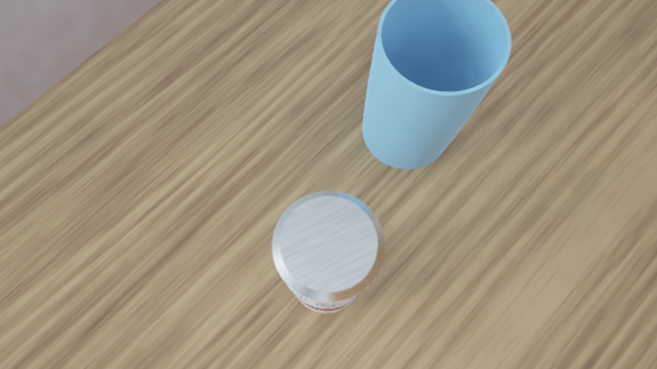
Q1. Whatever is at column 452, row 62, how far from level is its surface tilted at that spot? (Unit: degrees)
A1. 89

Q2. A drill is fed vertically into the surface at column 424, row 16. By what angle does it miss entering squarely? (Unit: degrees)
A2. 90

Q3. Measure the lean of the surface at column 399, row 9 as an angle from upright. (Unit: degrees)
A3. 0

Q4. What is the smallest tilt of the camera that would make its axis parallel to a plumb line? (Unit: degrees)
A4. 19

